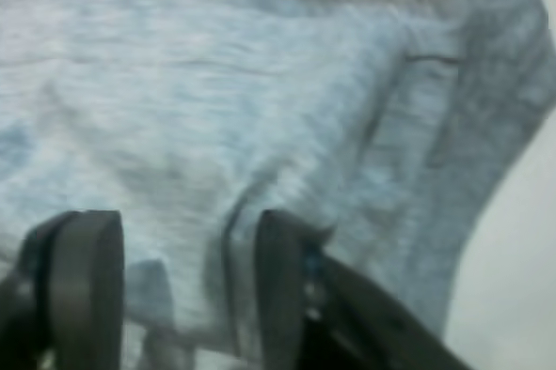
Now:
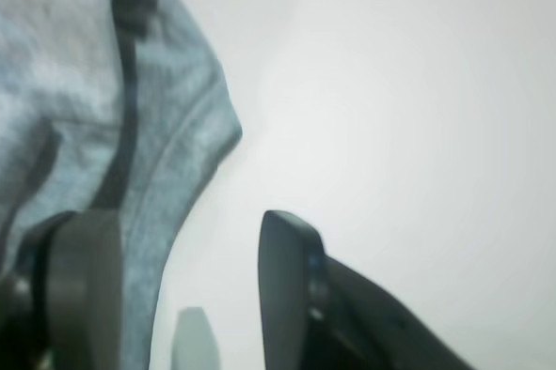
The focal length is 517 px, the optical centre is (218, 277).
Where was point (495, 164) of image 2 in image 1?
out of view
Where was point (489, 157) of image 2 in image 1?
out of view
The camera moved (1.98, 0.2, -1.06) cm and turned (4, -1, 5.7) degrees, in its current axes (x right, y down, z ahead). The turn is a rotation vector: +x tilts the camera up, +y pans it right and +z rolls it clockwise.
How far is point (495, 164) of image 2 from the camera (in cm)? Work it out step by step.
Match in image 1: out of view, so can't triangulate
Depth by eye ≈ 17.6 cm
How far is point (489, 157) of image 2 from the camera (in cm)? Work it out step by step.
Match in image 1: out of view, so can't triangulate
Depth by eye ≈ 17.6 cm
